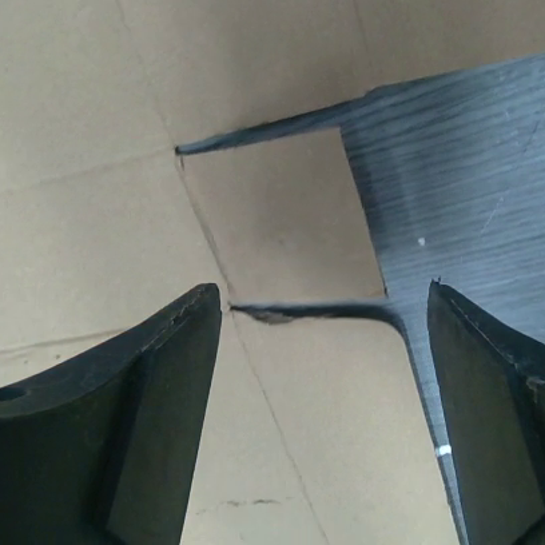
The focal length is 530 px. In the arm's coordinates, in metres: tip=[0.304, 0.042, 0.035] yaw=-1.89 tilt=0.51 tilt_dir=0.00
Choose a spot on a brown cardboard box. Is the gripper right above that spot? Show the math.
Brown cardboard box: at (68, 58)
Going straight down, the gripper lands at: (336, 248)
Gap right in the image ~ -0.086 m
Gap up in the image ~ 0.061 m
Image right, in the arm's axes = (cos(yaw), sin(yaw)) = (cos(-1.89), sin(-1.89)) = (-0.314, -0.949)
Image up, in the arm's axes = (-sin(yaw), cos(yaw)) = (0.949, -0.314)
Move = gap right * image right + gap up * image up = -0.086 * (-0.314, -0.949) + 0.061 * (0.949, -0.314) = (0.085, 0.062) m
New position = tip + move = (0.304, 0.042) + (0.085, 0.062) = (0.389, 0.104) m
Distance to move = sqrt(0.085**2 + 0.062**2) = 0.105 m
Lined up (within 0.02 m)? 0.105 >= 0.02, so no
